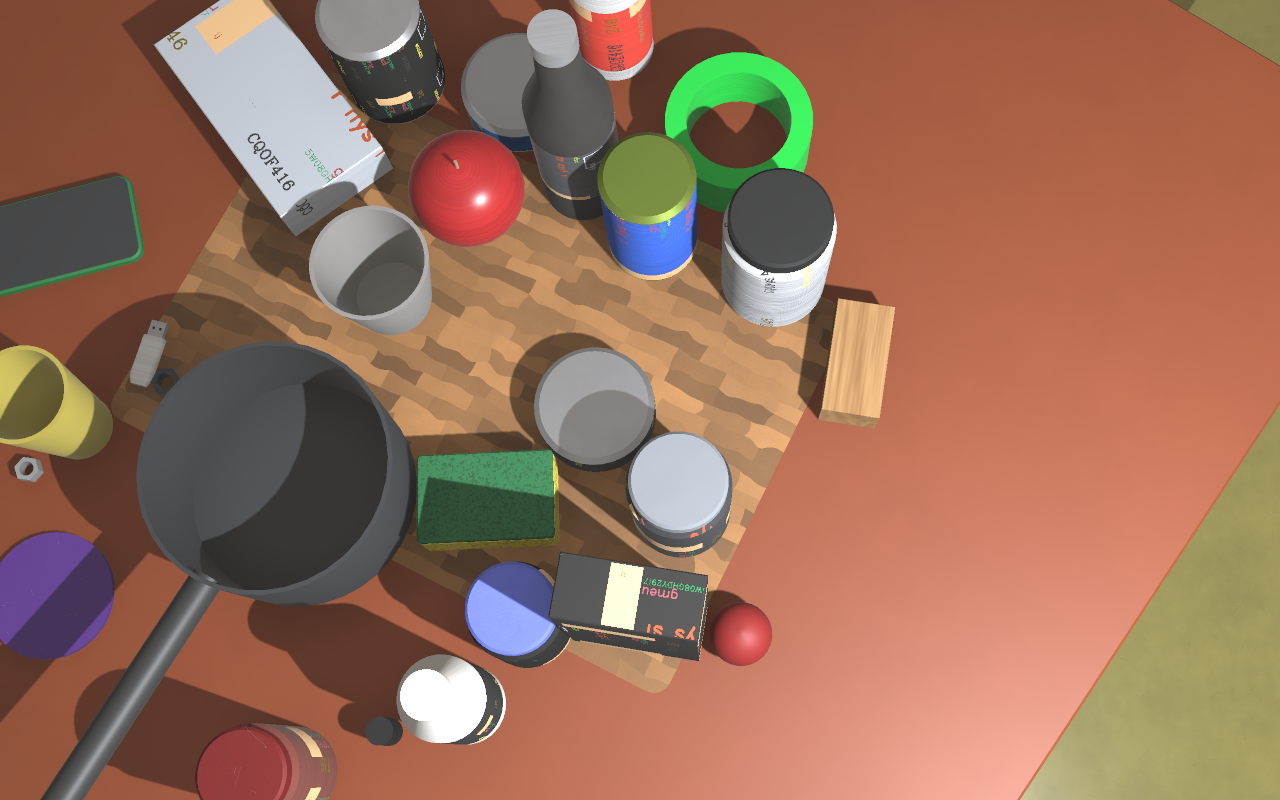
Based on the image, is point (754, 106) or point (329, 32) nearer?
point (329, 32)

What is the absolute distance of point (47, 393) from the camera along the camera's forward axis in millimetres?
1026

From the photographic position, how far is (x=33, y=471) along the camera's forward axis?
40.69 inches

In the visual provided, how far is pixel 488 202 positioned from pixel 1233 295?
0.54m

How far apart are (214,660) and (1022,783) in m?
0.56

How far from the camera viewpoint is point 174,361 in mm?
1058

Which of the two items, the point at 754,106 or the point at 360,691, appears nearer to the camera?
the point at 360,691

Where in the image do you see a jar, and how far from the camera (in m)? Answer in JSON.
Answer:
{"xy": [777, 246], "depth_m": 0.924}

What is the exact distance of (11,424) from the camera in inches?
39.11

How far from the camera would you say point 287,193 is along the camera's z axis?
104.3 centimetres

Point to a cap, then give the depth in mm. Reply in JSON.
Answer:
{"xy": [384, 731], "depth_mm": 954}

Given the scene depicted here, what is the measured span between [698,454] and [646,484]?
3.8cm

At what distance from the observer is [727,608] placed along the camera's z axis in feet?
3.16

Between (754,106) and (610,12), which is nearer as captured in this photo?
(610,12)

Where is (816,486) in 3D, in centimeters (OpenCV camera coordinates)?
(12.5, 6.1, 101.3)

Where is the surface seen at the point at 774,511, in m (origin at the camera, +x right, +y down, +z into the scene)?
(0.095, 0.079, 1.010)

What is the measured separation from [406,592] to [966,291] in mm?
459

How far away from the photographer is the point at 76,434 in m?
0.99

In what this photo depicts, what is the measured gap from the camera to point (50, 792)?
34.09 inches
